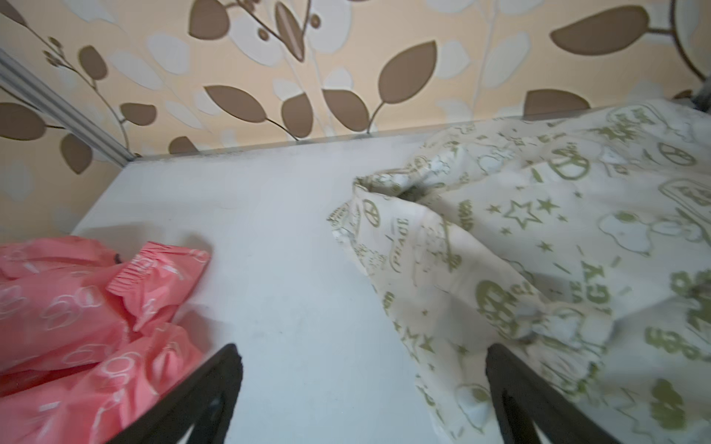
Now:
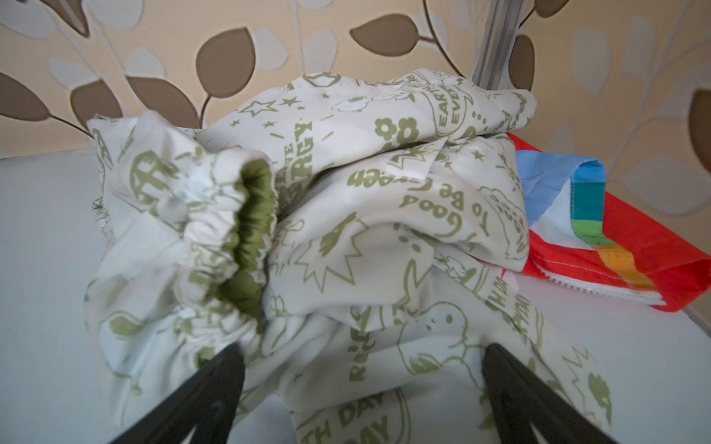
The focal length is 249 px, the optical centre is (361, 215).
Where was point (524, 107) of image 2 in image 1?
out of view
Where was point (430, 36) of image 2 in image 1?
[666, 27]
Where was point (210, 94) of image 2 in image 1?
[384, 101]
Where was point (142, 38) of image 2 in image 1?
[341, 59]
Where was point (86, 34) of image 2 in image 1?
[301, 60]
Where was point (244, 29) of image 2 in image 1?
[433, 42]
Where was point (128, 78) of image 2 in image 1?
[323, 90]
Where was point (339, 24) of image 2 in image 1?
[540, 27]
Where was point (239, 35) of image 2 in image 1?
[426, 48]
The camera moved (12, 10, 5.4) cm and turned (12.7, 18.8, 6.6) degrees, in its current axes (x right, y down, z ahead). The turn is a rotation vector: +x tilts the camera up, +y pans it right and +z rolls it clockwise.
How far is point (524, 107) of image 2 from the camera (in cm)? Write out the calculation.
In image 1: out of view, so can't triangulate
Depth by eye ≈ 19.8 cm
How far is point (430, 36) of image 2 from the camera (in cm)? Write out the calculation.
In image 1: (666, 27)
Lens distortion: small, but non-square pixels can throw off triangulation
Depth by eye ≈ 39.5 cm
